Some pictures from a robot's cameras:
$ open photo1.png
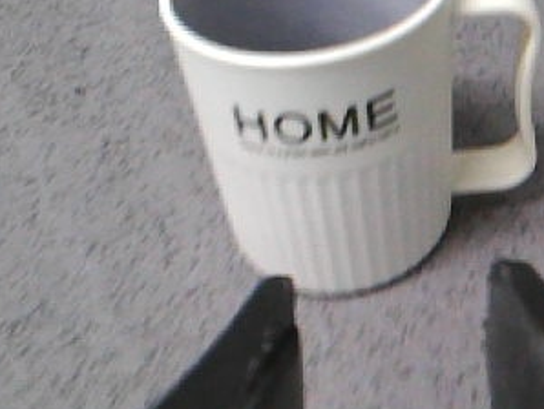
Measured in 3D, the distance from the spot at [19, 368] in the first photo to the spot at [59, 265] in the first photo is 38 mm.
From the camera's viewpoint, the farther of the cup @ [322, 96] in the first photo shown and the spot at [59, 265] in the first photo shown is the spot at [59, 265] in the first photo shown.
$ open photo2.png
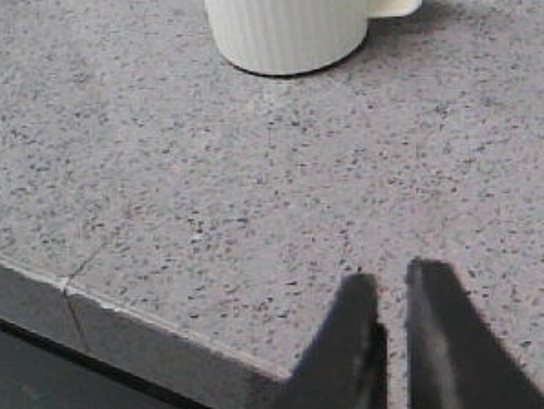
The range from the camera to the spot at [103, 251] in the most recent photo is 341 mm.
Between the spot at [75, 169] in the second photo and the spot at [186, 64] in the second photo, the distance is 78 mm.
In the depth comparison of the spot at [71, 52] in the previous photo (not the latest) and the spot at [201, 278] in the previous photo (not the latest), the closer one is the spot at [201, 278] in the previous photo (not the latest).
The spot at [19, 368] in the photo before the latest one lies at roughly 283 mm from the camera.
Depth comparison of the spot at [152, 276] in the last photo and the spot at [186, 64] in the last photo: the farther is the spot at [186, 64] in the last photo.
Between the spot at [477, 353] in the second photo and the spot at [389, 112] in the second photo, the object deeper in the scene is the spot at [389, 112] in the second photo.
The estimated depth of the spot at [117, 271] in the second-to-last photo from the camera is 302 mm.
